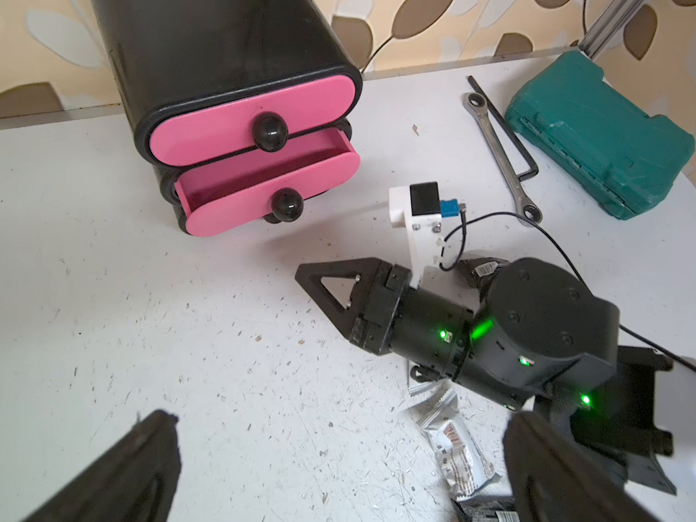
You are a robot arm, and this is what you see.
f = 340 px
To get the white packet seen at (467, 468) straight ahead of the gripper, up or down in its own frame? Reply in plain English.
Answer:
For pointing at the white packet seen at (467, 468), the required vertical shift in the gripper frame is down.
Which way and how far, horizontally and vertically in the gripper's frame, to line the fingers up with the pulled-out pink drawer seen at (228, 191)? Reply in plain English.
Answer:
In the gripper frame, pointing the fingers straight at the pulled-out pink drawer seen at (228, 191) calls for a shift of 10.9 centimetres to the left and 2.6 centimetres down.
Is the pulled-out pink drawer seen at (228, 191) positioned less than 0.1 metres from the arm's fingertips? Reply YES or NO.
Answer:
NO
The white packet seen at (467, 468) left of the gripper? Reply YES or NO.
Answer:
NO
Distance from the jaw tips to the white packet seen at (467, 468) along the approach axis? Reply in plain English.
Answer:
The forward distance from the fingertips along the tool axis to the white packet seen at (467, 468) is 13.2 centimetres.
